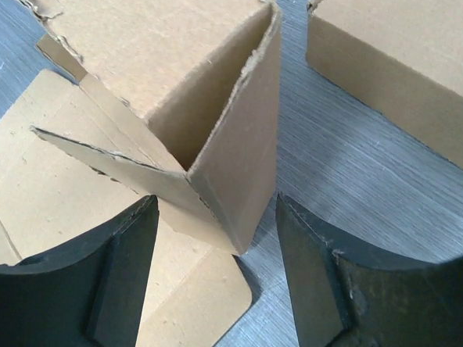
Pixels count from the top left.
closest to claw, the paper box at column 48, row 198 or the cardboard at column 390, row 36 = The cardboard
